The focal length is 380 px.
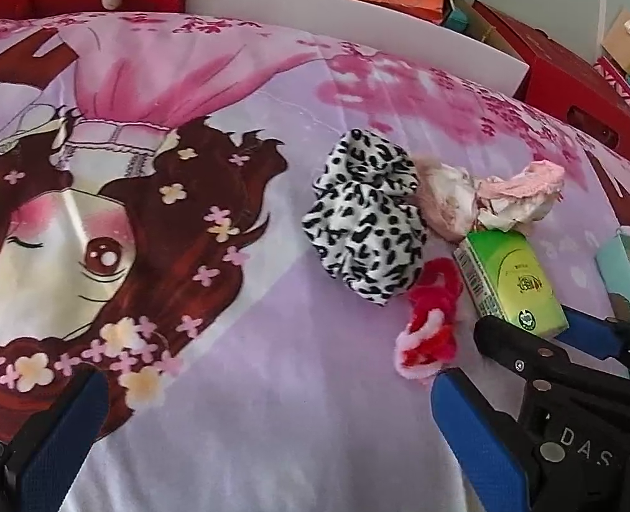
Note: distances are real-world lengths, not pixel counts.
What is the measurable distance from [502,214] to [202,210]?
0.148 meters

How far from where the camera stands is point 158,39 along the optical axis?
26.7 cm

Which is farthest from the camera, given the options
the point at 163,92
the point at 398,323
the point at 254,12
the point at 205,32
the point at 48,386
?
the point at 254,12

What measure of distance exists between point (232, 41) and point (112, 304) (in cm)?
25.3

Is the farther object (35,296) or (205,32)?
(205,32)

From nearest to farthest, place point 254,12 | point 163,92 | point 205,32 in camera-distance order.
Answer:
point 163,92 < point 205,32 < point 254,12

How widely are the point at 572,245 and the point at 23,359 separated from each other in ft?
1.129

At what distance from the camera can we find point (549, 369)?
12.0 cm

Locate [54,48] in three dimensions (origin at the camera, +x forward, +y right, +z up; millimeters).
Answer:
(226, -208, 175)

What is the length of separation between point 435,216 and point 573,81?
1.539 feet

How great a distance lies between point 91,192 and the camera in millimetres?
164

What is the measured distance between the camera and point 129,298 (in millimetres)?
143

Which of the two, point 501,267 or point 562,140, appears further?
point 562,140

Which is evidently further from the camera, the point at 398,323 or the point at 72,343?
the point at 398,323

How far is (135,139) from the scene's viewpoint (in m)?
0.193

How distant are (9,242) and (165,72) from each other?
6.59 inches

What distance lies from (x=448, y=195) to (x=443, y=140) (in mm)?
97

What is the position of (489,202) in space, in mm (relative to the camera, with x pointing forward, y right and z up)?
(178, 89, 27)

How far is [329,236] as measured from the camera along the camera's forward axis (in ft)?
0.497

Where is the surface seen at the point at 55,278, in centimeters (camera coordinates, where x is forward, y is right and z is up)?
(13.7, -11.1, -0.9)

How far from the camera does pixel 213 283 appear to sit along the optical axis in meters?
0.156

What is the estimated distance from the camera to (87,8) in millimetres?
305

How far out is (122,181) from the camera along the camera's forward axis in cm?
17.3
